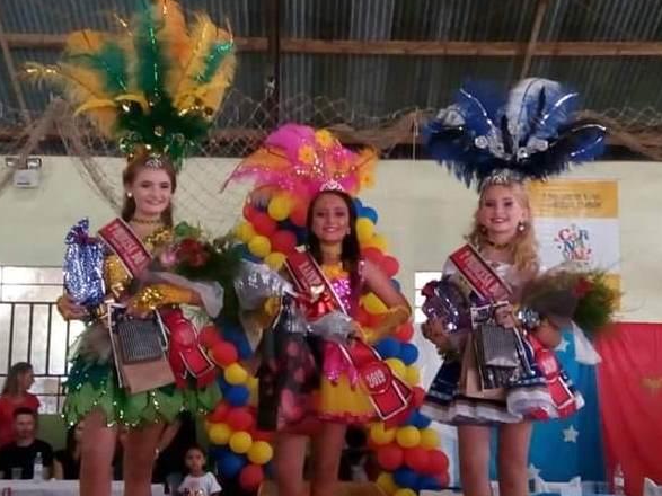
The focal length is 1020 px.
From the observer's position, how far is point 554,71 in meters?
7.55

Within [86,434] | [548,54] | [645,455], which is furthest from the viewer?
[548,54]

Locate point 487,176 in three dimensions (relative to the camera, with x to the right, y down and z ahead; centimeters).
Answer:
(50, -23, 328)

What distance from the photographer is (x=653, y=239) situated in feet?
25.8

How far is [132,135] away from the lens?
10.4 feet

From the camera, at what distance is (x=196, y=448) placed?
16.8 ft

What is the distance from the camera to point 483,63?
7.45 m

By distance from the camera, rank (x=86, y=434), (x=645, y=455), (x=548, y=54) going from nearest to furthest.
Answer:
1. (x=86, y=434)
2. (x=645, y=455)
3. (x=548, y=54)

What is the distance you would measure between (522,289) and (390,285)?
51 cm

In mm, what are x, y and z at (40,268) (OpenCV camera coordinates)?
(-2231, 160, 7804)

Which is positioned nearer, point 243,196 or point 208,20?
point 208,20

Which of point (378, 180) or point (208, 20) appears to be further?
point (378, 180)

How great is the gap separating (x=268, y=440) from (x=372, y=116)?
3495 millimetres

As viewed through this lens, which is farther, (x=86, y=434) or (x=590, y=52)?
(x=590, y=52)

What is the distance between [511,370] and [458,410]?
20 centimetres

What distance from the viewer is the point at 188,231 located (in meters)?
3.11

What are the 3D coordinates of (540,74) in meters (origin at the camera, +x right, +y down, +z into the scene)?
(1.56, -1.29, 7.58)

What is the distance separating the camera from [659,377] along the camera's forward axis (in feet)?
20.5

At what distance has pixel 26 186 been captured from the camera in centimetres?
781

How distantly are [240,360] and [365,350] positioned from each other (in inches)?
58.9

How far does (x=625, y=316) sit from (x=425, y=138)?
4487mm

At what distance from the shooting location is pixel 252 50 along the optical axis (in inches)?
281

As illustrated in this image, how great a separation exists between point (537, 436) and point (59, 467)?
281cm
